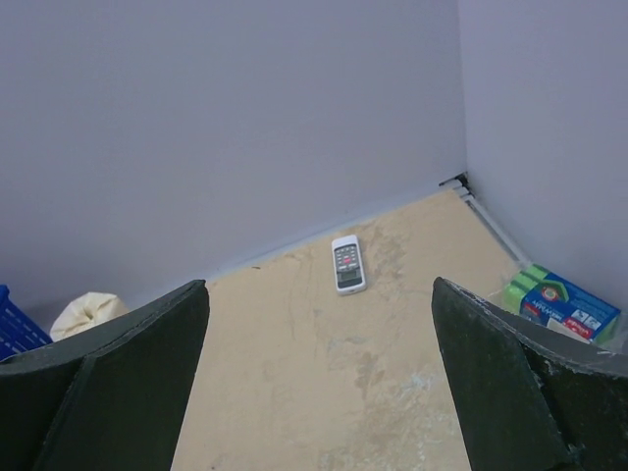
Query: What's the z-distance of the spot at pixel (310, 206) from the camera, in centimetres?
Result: That's 80 centimetres.
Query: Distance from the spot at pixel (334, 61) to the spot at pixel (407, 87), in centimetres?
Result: Just about 14 centimetres.
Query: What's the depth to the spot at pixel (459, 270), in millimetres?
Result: I'd estimate 658 millimetres.
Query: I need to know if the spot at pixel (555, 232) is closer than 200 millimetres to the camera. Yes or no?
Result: no
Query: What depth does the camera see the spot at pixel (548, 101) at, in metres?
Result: Approximately 0.48 metres.
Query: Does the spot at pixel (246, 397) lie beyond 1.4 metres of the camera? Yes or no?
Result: no
